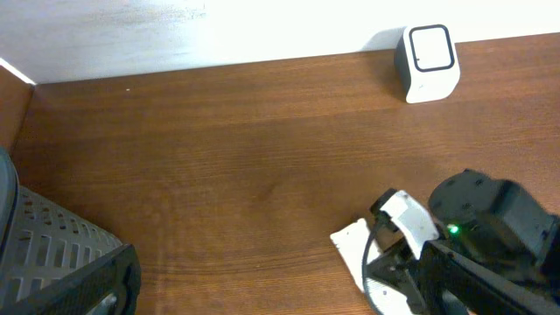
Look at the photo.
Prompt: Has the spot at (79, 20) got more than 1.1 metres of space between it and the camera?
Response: Nope.

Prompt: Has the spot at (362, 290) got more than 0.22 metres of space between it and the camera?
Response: Yep.

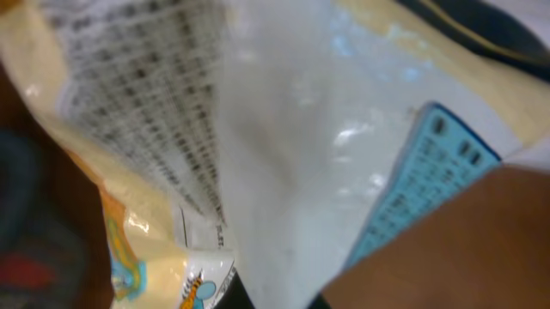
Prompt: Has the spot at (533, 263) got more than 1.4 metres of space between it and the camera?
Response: Nope.

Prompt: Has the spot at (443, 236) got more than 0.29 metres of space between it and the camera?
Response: Yep.

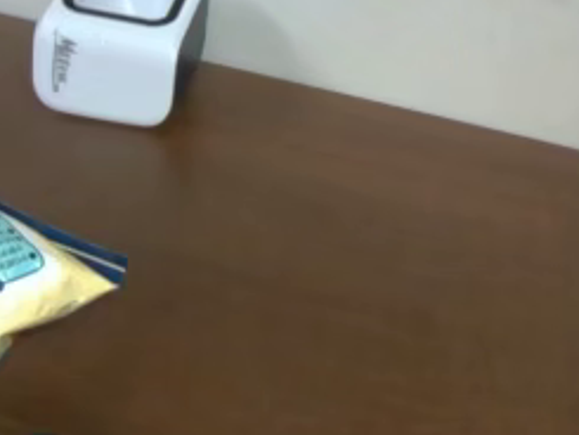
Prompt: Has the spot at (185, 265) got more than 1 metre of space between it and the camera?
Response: Nope.

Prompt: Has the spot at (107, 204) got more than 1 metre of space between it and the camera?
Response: Nope.

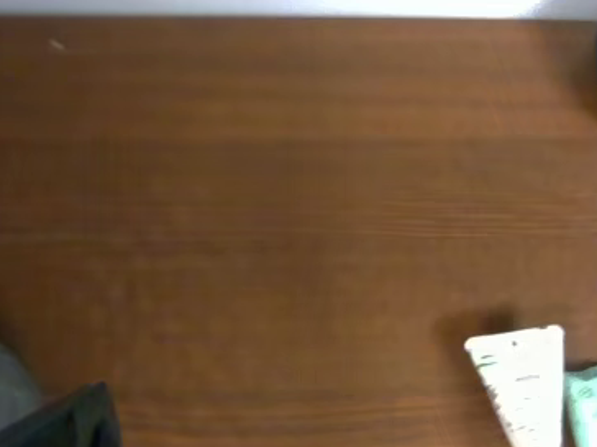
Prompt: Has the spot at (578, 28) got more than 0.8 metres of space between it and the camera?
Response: Nope.

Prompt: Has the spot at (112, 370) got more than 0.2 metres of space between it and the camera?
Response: Yep.

